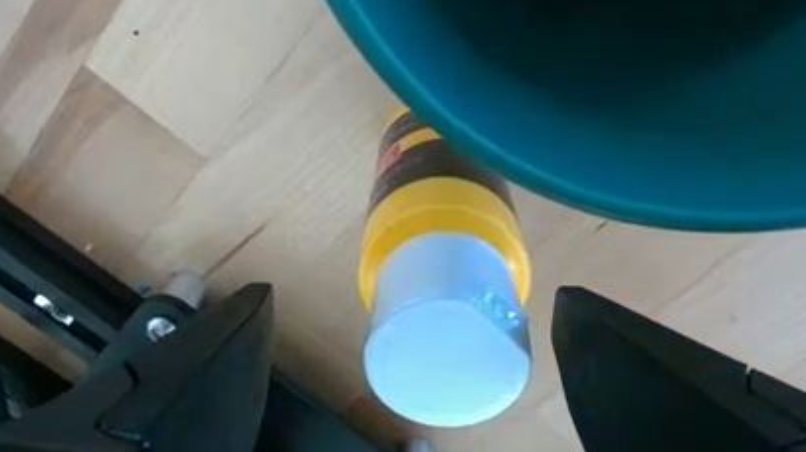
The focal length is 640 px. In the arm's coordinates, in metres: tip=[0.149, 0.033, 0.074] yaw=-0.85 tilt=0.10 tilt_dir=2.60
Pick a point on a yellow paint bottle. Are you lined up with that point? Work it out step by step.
Yellow paint bottle: pixel (446, 264)
Spot straight below the gripper: (411, 312)
Error right in the image ≈ 0.005 m
Error up in the image ≈ 0.007 m
Image right, in the arm's axes = (cos(yaw), sin(yaw)) = (cos(-0.85), sin(-0.85)) = (0.660, -0.751)
Image up, in the arm's axes = (-sin(yaw), cos(yaw)) = (0.751, 0.660)
Move = error right × image right + error up × image up = 0.005 × (0.660, -0.751) + 0.007 × (0.751, 0.660) = (0.009, 0.001) m
Target = tip + move = (0.149, 0.033) + (0.009, 0.001) = (0.158, 0.034) m
Length of the move = √(0.009² + 0.001²) = 0.009 m
Lined up (within 0.02 m)? 0.009 < 0.02, so yes
